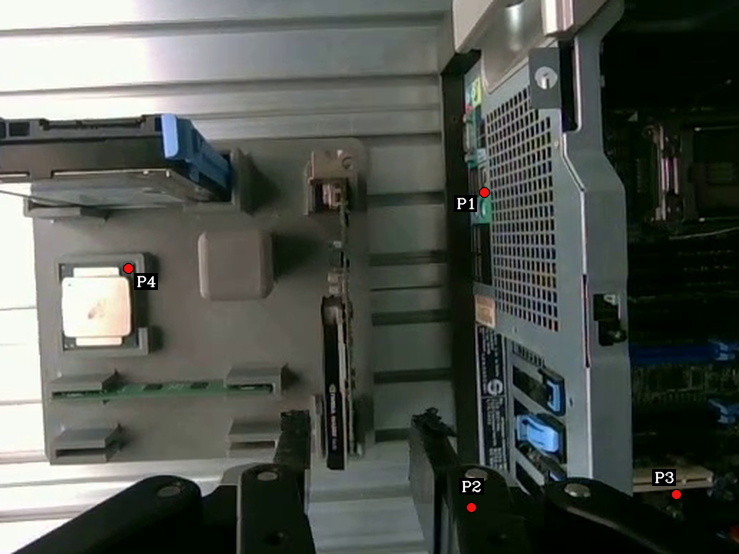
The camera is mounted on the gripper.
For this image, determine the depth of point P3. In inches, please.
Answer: 15.1
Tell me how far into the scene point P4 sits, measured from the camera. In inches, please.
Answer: 13.7
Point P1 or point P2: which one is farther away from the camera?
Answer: point P1
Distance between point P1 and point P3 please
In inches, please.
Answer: 9.5
